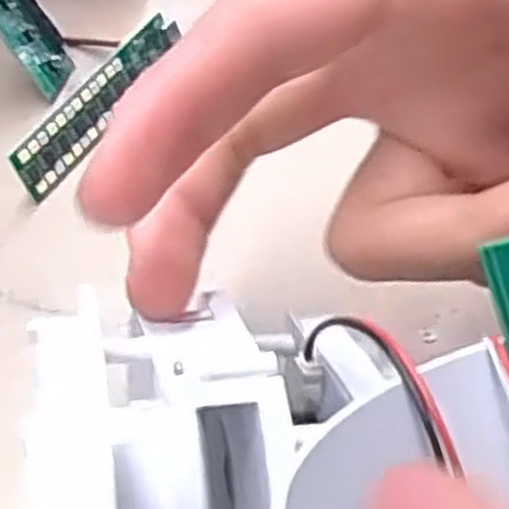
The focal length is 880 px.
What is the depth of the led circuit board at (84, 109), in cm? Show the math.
Edges: (176, 23), (21, 183)
True size ~ 6.8 cm
Size in the image = sqrt((176 - 21)**2 + (183 - 23)**2) = 223 px
Depth = focal length * true size / size in the image = 880 * 6.8 / 223 = 26.8 cm
